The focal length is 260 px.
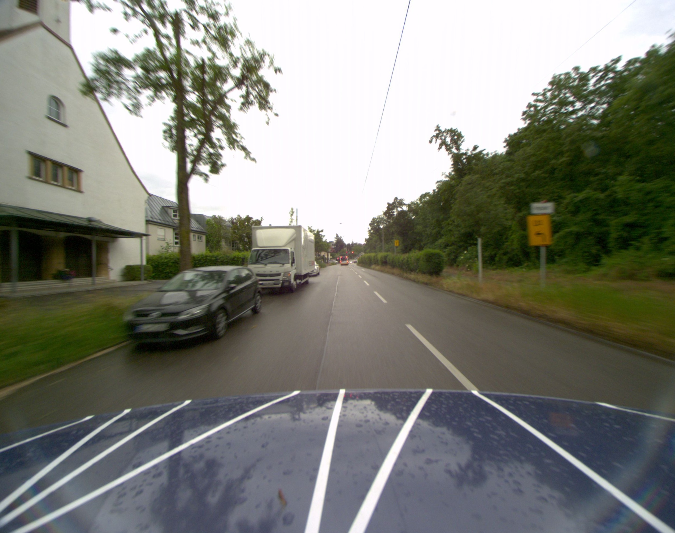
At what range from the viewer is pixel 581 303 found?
18.1 feet

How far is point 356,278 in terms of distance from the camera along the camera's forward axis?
2010 cm

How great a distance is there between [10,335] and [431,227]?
38.3 m

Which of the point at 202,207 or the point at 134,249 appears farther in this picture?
the point at 134,249

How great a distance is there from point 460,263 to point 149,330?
2261 cm

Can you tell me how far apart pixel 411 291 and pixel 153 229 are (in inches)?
1062

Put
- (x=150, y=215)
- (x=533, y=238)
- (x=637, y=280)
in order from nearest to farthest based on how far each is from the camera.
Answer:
(x=533, y=238) < (x=637, y=280) < (x=150, y=215)

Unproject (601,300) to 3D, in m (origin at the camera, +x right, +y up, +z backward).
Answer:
(5.60, -0.71, -5.34)

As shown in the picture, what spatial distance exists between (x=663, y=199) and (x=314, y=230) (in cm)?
4388

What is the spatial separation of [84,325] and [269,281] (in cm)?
660

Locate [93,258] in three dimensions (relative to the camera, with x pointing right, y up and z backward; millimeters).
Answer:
(-12499, 397, -13485)

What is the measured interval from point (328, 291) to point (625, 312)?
34.4ft

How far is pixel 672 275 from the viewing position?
935cm

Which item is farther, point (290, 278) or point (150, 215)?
point (150, 215)

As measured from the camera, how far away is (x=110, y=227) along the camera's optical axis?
16.0 metres

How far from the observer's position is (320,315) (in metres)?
7.84

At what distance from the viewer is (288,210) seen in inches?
1208

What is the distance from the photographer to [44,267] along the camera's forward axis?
13.2m

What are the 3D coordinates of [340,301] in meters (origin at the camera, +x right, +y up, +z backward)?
(0.14, -1.34, -9.97)

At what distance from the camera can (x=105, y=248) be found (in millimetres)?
16113

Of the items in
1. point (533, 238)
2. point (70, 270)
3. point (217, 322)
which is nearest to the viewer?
point (217, 322)

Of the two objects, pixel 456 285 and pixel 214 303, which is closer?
pixel 214 303

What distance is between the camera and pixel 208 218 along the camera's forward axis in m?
38.0
